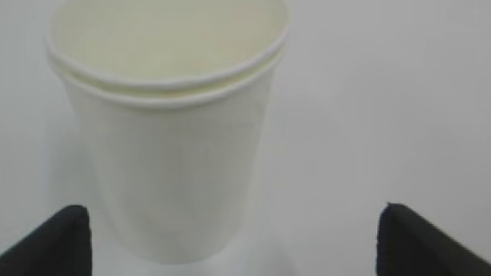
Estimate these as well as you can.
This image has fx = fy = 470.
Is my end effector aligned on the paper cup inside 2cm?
No
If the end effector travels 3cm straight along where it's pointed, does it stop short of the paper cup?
No
